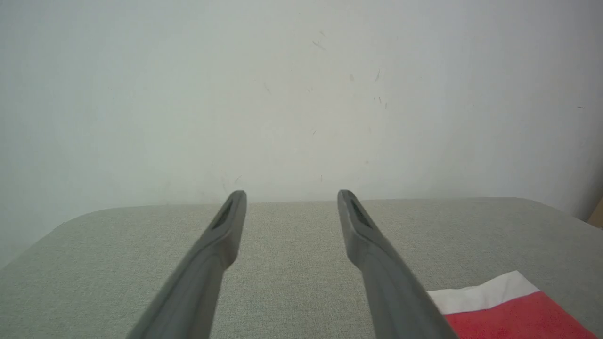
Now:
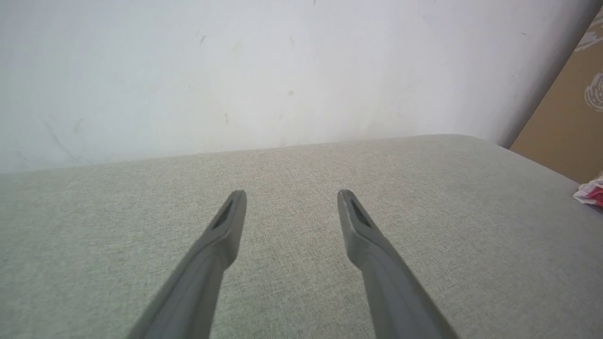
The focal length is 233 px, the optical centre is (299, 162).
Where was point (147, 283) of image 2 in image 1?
[307, 256]
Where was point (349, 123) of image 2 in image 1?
[413, 184]
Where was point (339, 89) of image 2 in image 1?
[403, 158]
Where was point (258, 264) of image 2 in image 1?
hidden
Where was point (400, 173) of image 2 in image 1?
[446, 223]
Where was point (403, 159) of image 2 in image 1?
[451, 213]
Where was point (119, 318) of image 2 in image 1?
[300, 266]
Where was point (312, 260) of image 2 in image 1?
hidden
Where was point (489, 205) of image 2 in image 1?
[512, 248]
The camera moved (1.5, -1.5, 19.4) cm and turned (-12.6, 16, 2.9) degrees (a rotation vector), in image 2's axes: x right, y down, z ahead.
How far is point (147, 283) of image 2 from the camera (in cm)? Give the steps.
Match in image 1: (307, 256)
Lens distortion: small
Corrected for the turn = (307, 256) rotated by (12.6, -16, -2.9) degrees = (245, 203)
Shift in x = 245 - 147 = 98 px
Pixels from centre = 245 - 299 = -54 px
Depth = (focal length × move right - pixels from centre × move ahead) / shift = (233 × 1.5 - (-54) × 19.4) / 98 = (349.5 - (-1047.6)) / 98 = 1397.1 / 98 = 14.3 cm
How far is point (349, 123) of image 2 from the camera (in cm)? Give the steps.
Match in image 1: (413, 184)
Lens distortion: small
Corrected for the turn = (413, 184) rotated by (12.6, -16, -2.9) degrees = (340, 129)
Shift in x = 340 - 349 = -9 px, too small to triangulate
Estimated depth ≈ 55.5 cm
